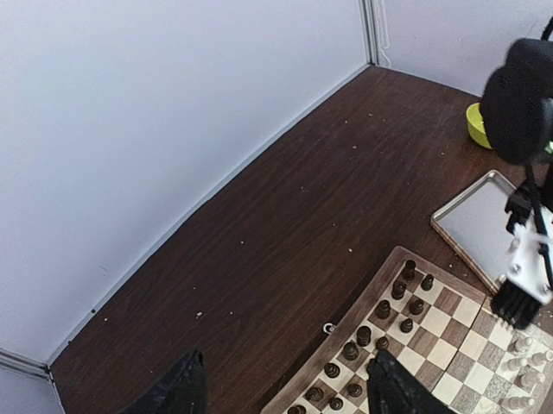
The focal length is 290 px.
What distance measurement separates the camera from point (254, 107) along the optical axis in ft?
1.890

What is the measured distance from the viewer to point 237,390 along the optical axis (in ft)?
1.117

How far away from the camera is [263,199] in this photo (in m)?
0.527

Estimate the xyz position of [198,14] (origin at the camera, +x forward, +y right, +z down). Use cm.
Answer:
(39.6, -14.5, -33.9)

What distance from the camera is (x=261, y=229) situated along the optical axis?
48.8 centimetres

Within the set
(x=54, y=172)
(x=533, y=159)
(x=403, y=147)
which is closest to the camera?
(x=533, y=159)

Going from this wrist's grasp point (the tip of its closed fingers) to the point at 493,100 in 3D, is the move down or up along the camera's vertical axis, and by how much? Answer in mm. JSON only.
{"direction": "up", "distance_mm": 122}

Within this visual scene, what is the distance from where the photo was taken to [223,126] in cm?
54.6

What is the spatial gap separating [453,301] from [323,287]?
179 mm

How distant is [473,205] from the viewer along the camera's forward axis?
405mm

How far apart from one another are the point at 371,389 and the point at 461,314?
0.291 metres

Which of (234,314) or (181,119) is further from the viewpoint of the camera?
(181,119)

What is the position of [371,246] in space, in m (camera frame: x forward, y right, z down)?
(0.417, 0.130, 0.045)

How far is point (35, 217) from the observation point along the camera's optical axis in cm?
35.2

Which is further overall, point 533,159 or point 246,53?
point 246,53

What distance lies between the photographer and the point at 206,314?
420 millimetres

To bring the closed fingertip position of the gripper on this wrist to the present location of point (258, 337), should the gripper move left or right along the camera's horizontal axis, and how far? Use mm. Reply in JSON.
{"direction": "left", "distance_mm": 36}

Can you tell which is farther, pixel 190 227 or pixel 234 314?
pixel 190 227

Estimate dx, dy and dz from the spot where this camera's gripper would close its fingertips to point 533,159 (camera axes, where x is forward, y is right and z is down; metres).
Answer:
(0.025, 0.136, -0.084)

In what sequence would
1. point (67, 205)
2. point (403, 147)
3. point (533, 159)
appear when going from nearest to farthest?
1. point (533, 159)
2. point (67, 205)
3. point (403, 147)

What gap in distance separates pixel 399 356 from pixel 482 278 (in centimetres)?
16.3

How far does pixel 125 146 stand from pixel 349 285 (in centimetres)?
41.4

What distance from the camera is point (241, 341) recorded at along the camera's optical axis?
383 mm

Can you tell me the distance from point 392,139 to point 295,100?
0.248 metres

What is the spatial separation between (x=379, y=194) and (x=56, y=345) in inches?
28.42

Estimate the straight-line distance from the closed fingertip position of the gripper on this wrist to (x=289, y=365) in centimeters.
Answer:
29.1

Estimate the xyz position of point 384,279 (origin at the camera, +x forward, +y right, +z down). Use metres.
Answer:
(0.358, 0.131, 0.083)
